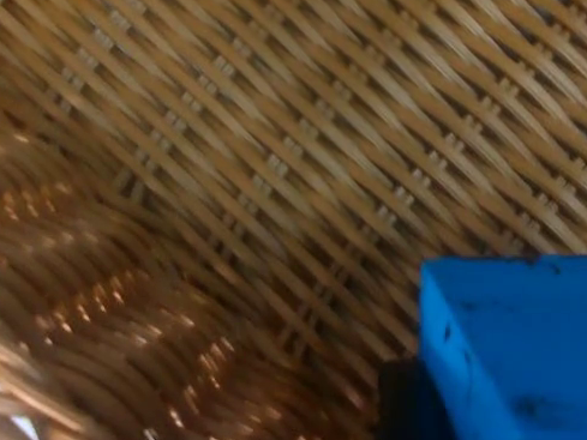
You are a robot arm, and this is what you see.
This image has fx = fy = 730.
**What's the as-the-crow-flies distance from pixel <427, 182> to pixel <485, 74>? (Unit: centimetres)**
Approximately 2.6 cm.

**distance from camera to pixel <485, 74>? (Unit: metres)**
Approximately 0.156 m.

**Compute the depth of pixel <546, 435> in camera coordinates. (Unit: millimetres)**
Approximately 72 mm.

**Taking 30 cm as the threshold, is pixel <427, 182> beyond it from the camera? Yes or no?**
No.

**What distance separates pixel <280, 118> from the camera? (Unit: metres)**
Approximately 0.157 m.

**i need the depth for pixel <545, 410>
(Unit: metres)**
Approximately 0.075 m.

